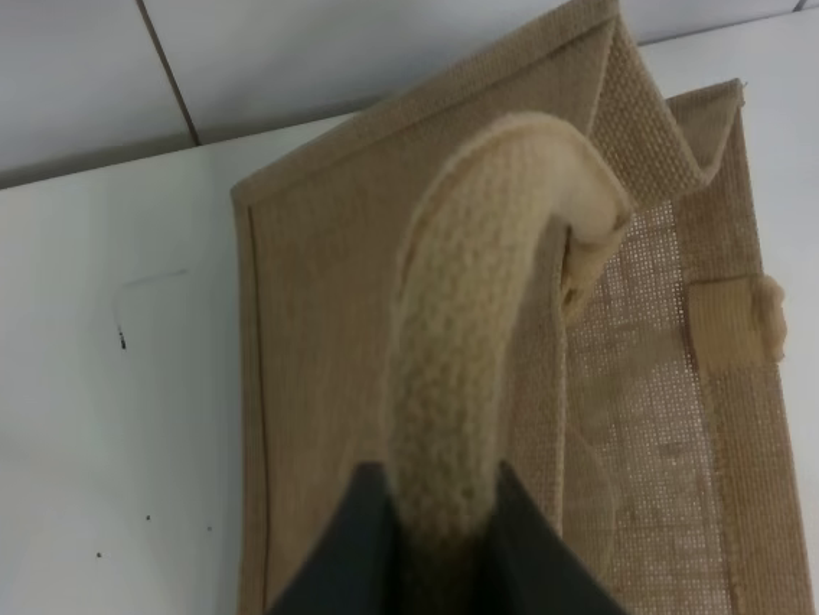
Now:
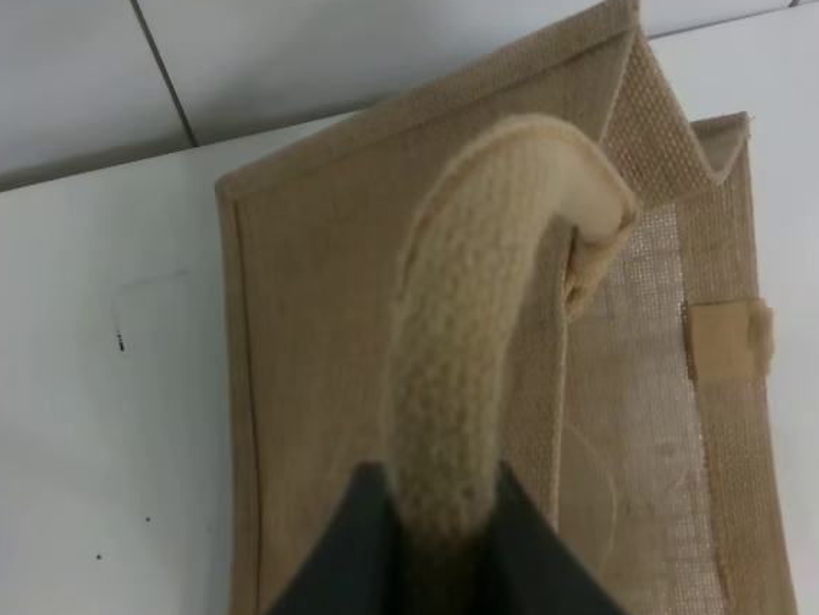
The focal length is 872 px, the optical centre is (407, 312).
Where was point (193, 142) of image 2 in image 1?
[196, 140]
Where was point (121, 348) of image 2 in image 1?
[123, 347]
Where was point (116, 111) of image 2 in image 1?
[118, 109]
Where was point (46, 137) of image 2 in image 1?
[48, 135]
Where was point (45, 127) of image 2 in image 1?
[47, 125]
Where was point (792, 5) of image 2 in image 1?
[796, 9]
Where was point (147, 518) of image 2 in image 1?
[147, 518]
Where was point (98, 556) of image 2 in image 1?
[98, 554]
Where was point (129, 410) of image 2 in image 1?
[129, 409]
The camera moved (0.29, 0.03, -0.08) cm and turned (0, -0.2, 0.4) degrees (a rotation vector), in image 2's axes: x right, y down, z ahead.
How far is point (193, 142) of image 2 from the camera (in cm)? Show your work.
Match in image 1: (196, 140)
Lens distortion: small
With the camera's turn undone = (196, 140) rotated by (0, 0.2, -0.4) degrees = (198, 142)
Disparity in x = 198 - 193 = 5 px, too small to triangulate
Estimated depth ≈ 51.4 cm
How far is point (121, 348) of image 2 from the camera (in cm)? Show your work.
Match in image 1: (123, 347)
Lens distortion: small
With the camera's turn undone = (123, 347) rotated by (0, 0.2, -0.4) degrees = (127, 349)
Disparity in x = 127 - 121 = 6 px, too small to triangulate
Estimated depth ≈ 49.6 cm
